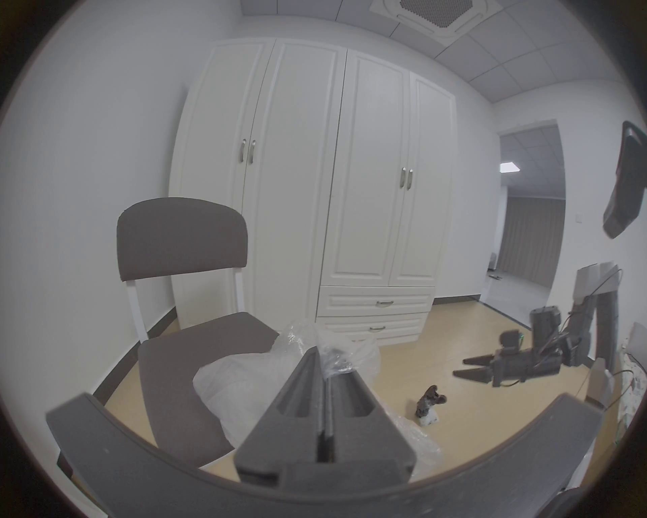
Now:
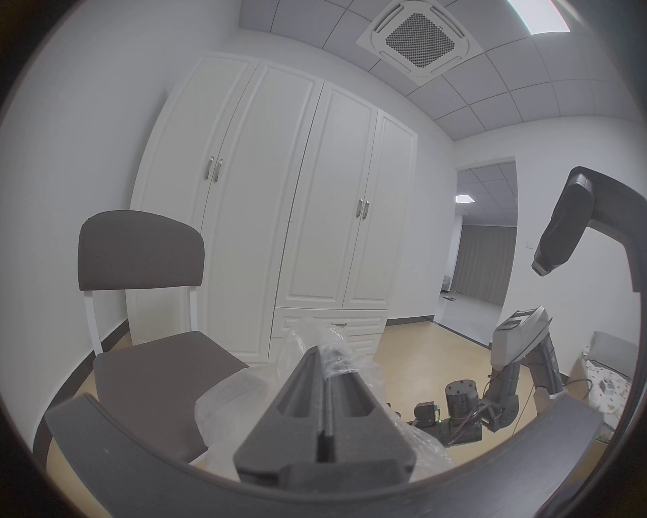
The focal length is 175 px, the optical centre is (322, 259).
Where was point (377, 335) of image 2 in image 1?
[423, 314]
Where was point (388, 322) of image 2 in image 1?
[435, 300]
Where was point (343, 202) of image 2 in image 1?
[385, 172]
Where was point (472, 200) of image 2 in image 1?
[517, 169]
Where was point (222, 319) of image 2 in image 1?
[268, 299]
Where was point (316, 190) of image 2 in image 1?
[355, 161]
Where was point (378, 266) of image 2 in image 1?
[425, 240]
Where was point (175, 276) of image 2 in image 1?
[219, 258]
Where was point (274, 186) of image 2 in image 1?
[311, 162]
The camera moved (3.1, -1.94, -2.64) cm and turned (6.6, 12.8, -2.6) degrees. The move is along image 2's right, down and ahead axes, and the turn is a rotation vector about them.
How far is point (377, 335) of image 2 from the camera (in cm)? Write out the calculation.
Match in image 1: (423, 314)
Lens distortion: too large to triangulate
Estimated depth ~ 117.0 cm
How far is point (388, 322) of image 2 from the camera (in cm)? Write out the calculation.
Match in image 1: (435, 300)
Lens distortion: too large to triangulate
Estimated depth ~ 194.7 cm
